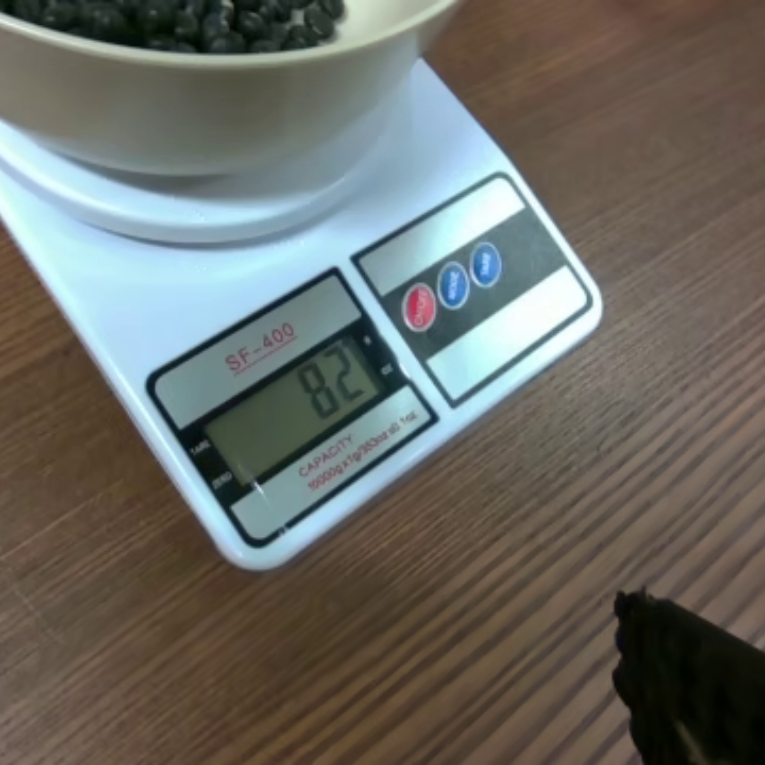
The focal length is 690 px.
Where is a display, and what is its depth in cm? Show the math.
Pixel: (326, 385)
Opposite edges: (223, 456), (364, 361)
Span in pixels = √((364 − 223)² + (456 − 361)²) = 170 px
True span ≈ 5.0 cm
Depth = focal length × true span ÷ span in pixels = 690 × 5.0 ÷ 170 = 20.3 cm
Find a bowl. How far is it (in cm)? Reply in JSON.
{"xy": [156, 113], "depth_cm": 13.9}
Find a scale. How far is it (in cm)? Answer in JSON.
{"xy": [317, 304], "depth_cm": 20.5}
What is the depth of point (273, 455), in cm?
19.2
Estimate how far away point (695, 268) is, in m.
0.268
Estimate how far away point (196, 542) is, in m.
0.199
